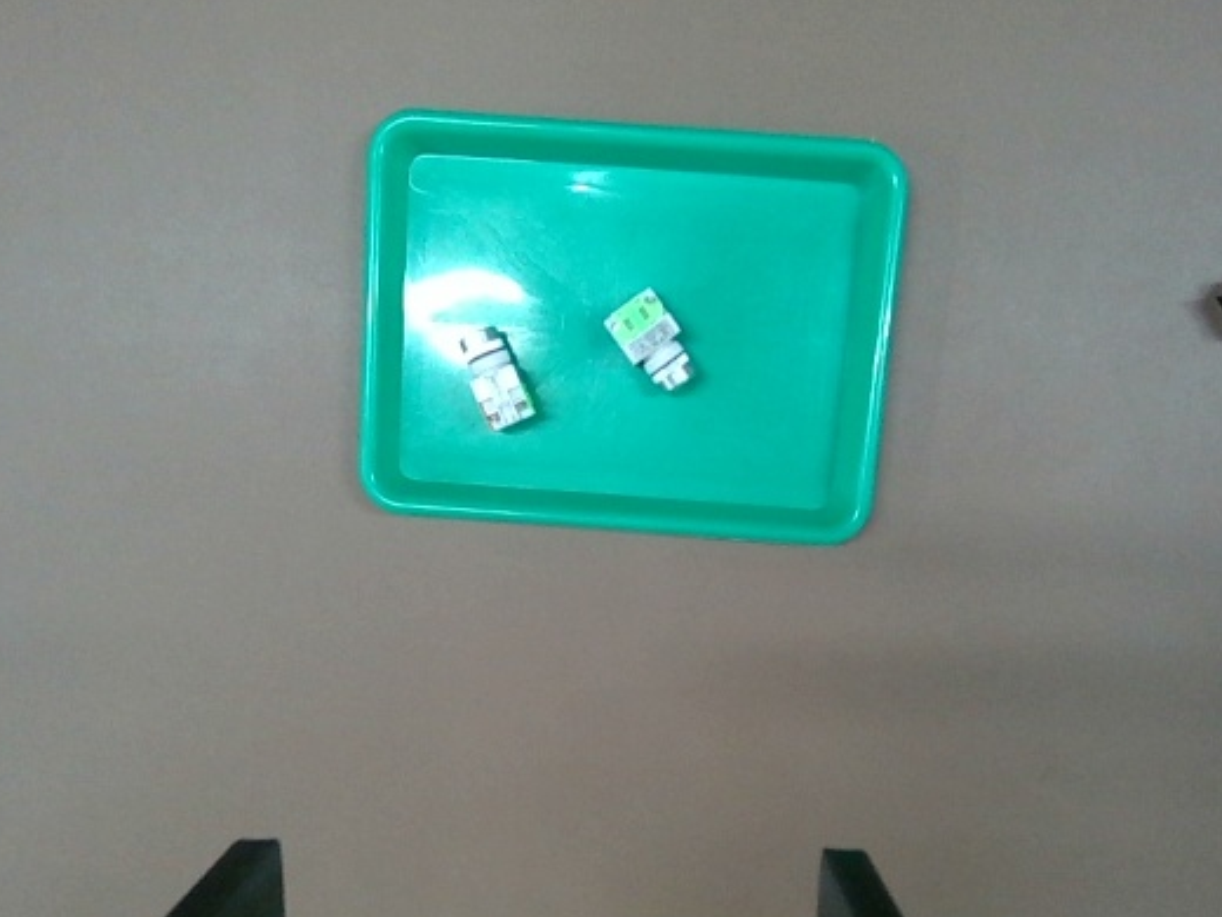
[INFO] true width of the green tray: 13 inches.
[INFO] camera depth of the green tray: 24 inches.
